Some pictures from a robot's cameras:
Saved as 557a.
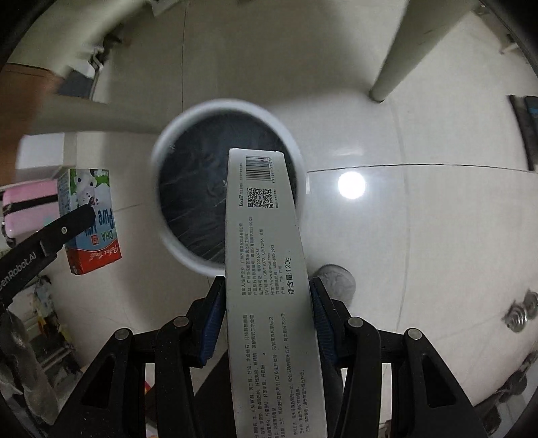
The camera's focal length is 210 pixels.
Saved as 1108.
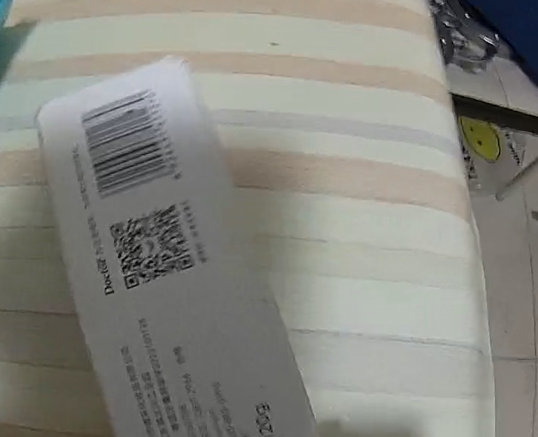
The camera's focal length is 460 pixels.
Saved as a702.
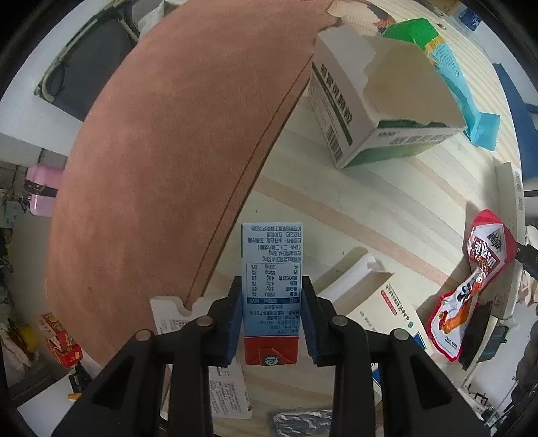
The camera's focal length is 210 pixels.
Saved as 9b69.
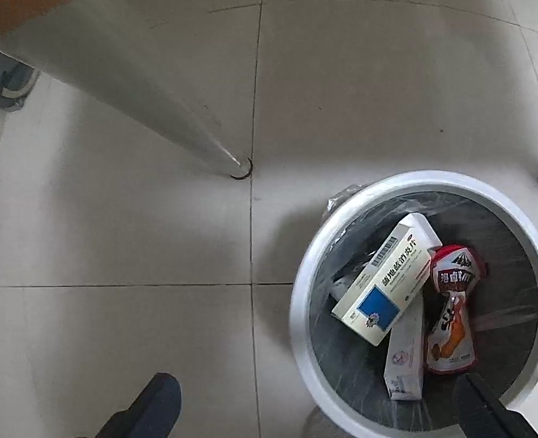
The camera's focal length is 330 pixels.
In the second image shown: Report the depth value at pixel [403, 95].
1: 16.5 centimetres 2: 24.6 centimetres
1
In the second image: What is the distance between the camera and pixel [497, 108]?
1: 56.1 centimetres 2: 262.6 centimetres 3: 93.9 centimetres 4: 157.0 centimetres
1
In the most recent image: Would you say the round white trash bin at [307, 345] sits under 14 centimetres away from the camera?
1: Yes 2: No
2
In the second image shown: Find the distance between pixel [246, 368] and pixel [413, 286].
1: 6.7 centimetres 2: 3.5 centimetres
1
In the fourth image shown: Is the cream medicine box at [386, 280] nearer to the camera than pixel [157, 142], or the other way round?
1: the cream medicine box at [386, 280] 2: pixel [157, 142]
1
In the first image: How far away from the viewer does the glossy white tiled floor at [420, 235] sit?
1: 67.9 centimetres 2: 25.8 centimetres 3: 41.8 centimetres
3
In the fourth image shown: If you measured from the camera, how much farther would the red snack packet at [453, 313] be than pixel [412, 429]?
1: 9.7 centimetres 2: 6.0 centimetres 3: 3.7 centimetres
1
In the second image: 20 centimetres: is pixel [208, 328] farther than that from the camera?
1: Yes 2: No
2
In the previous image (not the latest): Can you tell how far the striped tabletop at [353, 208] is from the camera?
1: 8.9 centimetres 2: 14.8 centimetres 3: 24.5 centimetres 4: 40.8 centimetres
2
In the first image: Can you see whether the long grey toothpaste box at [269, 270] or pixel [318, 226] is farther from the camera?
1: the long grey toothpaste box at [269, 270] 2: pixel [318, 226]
2
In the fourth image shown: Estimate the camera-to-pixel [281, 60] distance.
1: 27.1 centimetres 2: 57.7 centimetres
2
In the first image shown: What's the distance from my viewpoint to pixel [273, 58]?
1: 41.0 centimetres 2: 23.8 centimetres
1
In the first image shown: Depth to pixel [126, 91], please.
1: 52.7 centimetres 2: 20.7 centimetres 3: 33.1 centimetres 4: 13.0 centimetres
1
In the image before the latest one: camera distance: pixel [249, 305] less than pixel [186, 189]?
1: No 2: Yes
2
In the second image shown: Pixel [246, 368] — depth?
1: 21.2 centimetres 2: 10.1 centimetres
2
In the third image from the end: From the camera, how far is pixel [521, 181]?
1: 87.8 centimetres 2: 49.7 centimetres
1
